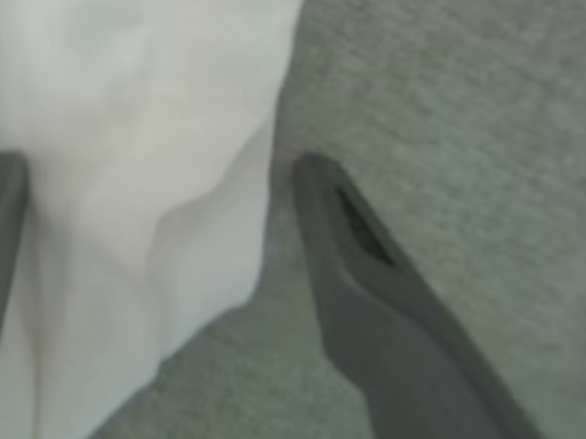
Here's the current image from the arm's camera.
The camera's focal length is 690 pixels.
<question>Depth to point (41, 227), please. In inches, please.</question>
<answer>Estimated at 4 in.</answer>
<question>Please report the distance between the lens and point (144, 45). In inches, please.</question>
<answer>Point (144, 45) sits about 4 in away.</answer>
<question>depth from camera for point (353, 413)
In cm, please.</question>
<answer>Close to 12 cm.</answer>
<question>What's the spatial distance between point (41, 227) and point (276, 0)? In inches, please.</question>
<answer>I get 2 in.</answer>
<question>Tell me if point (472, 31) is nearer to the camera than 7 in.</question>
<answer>yes</answer>
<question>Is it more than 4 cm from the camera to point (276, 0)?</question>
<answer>yes</answer>
